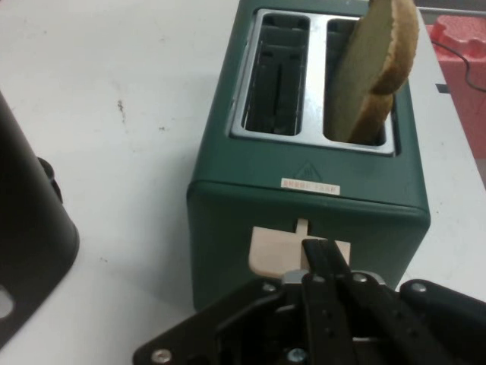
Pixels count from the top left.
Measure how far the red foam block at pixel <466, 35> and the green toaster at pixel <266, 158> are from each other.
about 38.2in
